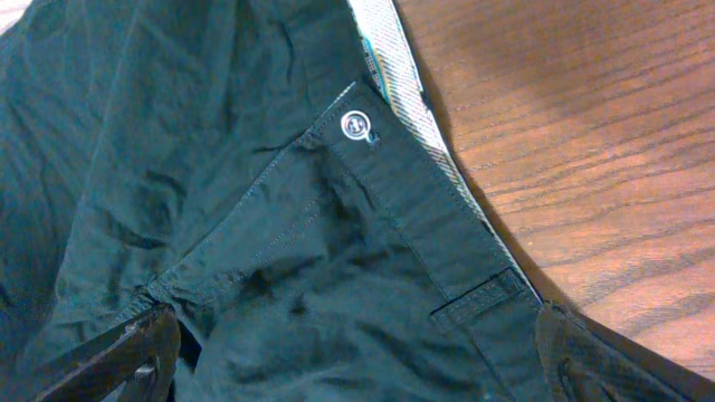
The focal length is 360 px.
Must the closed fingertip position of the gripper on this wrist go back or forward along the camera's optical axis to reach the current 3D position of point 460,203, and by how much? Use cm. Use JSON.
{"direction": "forward", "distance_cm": 9.7}

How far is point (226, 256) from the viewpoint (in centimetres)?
24.9

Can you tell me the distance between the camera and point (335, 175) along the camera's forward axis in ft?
0.715

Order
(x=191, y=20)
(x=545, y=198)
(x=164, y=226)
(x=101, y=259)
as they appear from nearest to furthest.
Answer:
1. (x=545, y=198)
2. (x=191, y=20)
3. (x=164, y=226)
4. (x=101, y=259)

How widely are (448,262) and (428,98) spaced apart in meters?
0.090

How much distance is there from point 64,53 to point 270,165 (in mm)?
208

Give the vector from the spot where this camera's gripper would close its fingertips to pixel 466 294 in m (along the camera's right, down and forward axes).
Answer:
(0.061, 0.017, 0.101)

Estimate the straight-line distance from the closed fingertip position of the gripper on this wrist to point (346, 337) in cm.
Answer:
13.8

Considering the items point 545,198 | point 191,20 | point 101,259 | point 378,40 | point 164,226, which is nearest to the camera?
point 545,198

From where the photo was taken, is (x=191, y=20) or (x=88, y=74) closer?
(x=191, y=20)

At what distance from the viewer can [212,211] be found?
25.0 cm

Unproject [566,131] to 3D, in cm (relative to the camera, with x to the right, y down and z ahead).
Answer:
(10.5, -3.4, 17.7)

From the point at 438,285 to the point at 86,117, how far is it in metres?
0.293

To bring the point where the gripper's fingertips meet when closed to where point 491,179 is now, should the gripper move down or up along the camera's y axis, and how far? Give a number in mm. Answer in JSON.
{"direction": "up", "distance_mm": 46}

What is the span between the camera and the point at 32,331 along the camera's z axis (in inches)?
12.70

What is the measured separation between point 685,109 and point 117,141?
348mm

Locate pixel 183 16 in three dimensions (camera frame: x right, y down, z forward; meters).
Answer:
(-0.116, -0.125, 0.246)

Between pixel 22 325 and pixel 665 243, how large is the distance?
483 millimetres

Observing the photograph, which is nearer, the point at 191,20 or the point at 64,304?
the point at 191,20

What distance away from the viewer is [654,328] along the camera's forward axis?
0.171 meters

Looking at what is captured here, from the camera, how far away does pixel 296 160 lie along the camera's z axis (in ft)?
0.743

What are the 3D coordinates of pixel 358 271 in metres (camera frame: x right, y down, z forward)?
(0.002, 0.043, 0.218)

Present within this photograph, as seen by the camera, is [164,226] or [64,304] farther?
[64,304]

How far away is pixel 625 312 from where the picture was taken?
0.572 ft

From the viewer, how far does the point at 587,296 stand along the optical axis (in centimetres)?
17.9

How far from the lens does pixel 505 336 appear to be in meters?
0.190

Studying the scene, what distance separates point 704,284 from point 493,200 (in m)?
0.098
